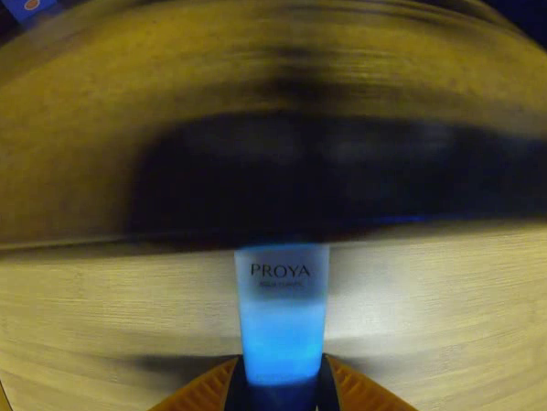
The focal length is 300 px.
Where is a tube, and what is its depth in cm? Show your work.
Pixel: (281, 335)
Endpoints: (242, 350), (323, 350)
Size in pixels = 323 - 242 = 81 px
Actual size ≈ 3.1 cm
Distance = focal length × actual size / size in pixels = 300 × 3.1 / 81 = 11.5 cm
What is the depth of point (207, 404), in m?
0.09
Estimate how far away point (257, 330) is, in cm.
10.7
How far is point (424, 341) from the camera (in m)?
0.15
